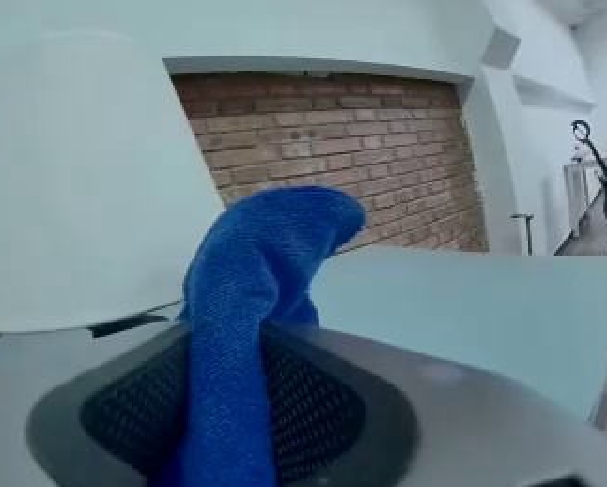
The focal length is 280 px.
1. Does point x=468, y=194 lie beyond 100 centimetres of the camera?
Yes
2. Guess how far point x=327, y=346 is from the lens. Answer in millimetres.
About 92 millimetres from the camera.
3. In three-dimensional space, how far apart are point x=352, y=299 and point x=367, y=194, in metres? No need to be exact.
Close to 0.61 metres.
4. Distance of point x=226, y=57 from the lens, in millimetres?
Point x=226, y=57 sits about 694 millimetres away.
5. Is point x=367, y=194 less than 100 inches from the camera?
Yes
